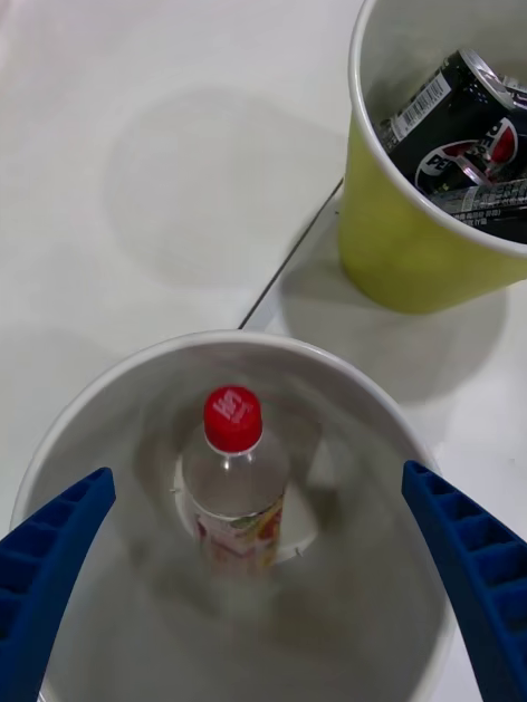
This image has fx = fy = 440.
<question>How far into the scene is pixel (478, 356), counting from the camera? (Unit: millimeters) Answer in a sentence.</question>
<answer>In camera coordinates, pixel (478, 356) has a depth of 433 millimeters.</answer>
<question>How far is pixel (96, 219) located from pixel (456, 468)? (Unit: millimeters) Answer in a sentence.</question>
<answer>The Euclidean distance from pixel (96, 219) to pixel (456, 468) measures 442 millimeters.</answer>
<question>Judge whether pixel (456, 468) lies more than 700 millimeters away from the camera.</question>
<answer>Nope</answer>
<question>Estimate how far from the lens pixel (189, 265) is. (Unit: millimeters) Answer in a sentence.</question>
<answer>The estimated depth of pixel (189, 265) from the camera is 452 millimeters.</answer>
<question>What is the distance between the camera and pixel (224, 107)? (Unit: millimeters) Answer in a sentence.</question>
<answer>The camera depth at pixel (224, 107) is 478 millimeters.</answer>
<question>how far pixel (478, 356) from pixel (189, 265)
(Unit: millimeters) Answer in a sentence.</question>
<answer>The real-world distance between pixel (478, 356) and pixel (189, 265) is approximately 305 millimeters.</answer>
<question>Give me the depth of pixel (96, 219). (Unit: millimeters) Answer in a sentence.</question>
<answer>Seen from the camera, pixel (96, 219) lies at a depth of 462 millimeters.</answer>
